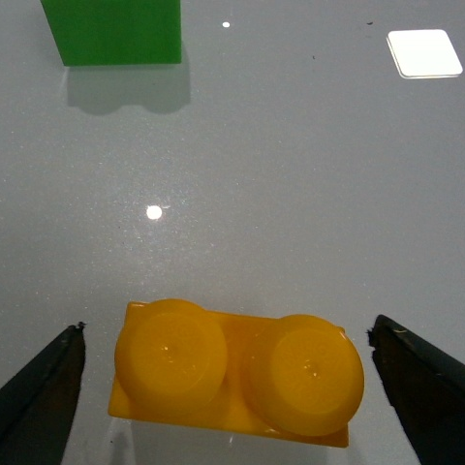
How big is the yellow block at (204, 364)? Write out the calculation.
Physical size ~ 5.8 cm
Endpoints: (115, 353), (363, 386)
Apparent size = sqrt((363 - 115)**2 + (386 - 353)**2) = 250 px
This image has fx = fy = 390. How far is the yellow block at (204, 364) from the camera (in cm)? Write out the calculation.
Depth = focal length * physical size / apparent size = 390 * 5.8 / 250 = 9.0 cm
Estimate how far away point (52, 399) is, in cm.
8.0
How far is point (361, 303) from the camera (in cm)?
15.9
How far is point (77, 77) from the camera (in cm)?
21.2
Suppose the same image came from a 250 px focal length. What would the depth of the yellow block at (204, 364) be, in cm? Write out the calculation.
Depth = focal length * physical size / apparent size = 250 * 5.8 / 250 = 5.8 cm
